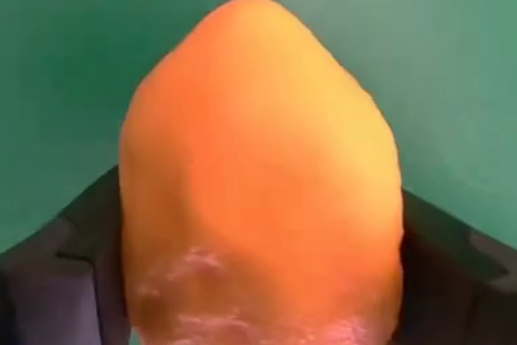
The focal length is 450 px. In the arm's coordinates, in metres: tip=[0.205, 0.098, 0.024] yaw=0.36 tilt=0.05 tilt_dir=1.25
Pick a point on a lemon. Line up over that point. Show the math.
Lemon: pixel (256, 227)
Going straight down, the gripper lands at: (261, 182)
Error right in the image ≈ -0.005 m
Error up in the image ≈ 0.013 m, after correcting for the viewing angle (in raw pixels, the point is below the landing spot)
Image right, in the arm's axes = (cos(yaw), sin(yaw)) = (cos(0.36), sin(0.36)) = (0.936, 0.352)
Image up, in the arm's axes = (-sin(yaw), cos(yaw)) = (-0.352, 0.936)
Move = error right * image right + error up * image up = -0.005 * (0.936, 0.352) + 0.013 * (-0.352, 0.936) = (-0.009, 0.010) m
Target = tip + move = (0.205, 0.098) + (-0.009, 0.010) = (0.196, 0.108) m
Distance to move = sqrt((-0.009)^2 + 0.010^2) = 0.013 m
Lined up before moving (within 0.02 m)? 0.013 < 0.02, so yes
